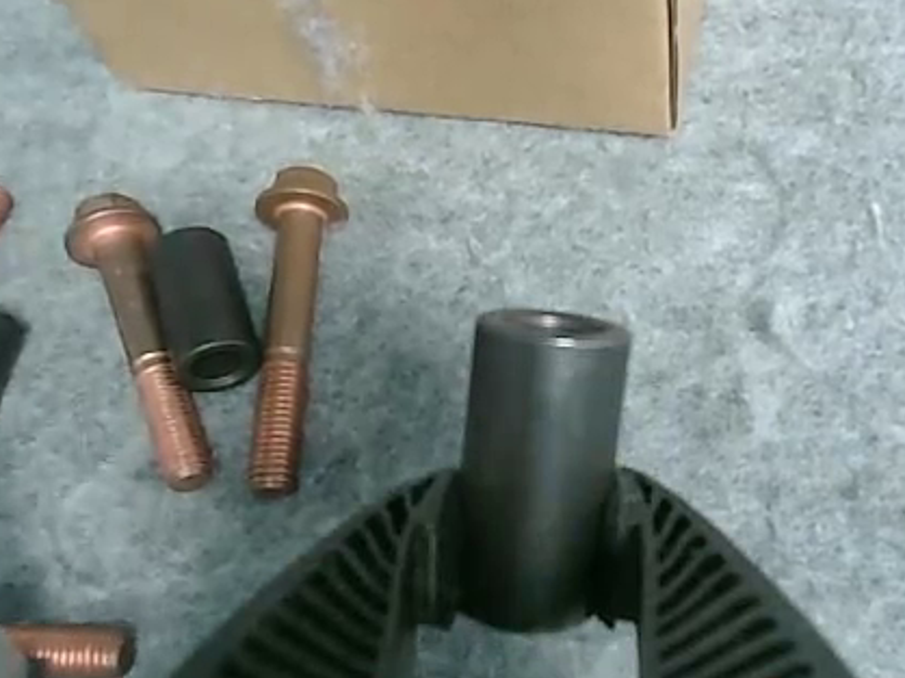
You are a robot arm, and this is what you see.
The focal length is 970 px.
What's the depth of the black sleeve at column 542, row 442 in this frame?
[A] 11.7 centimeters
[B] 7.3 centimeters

A

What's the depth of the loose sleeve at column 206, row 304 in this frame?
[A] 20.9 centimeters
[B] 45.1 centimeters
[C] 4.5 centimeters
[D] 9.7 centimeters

A

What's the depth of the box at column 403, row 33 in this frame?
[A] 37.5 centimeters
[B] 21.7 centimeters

B

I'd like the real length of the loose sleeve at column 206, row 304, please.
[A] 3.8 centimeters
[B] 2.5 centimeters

A

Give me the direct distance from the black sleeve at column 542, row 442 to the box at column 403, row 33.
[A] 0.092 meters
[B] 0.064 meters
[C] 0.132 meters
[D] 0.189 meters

C

